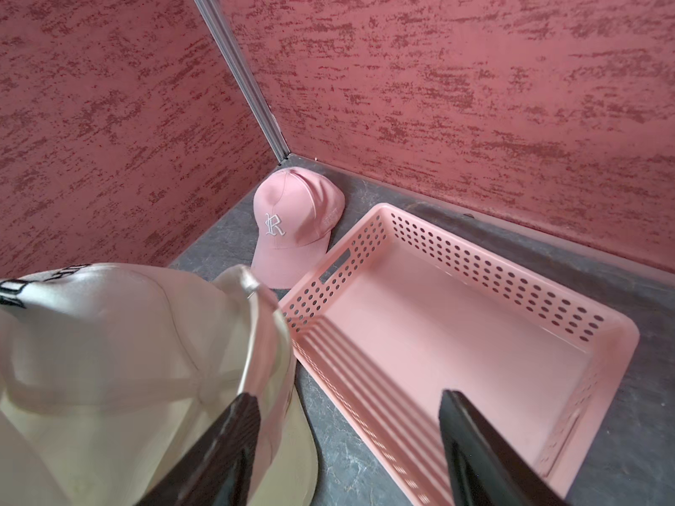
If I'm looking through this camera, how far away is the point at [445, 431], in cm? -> ~9.8cm
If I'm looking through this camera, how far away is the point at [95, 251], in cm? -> ~65.6cm
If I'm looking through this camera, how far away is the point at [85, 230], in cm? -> ~63.0cm
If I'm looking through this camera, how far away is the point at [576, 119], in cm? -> ~32.1cm
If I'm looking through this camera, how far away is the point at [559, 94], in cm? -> ~31.6cm
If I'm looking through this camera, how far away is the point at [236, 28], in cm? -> ~63.9cm
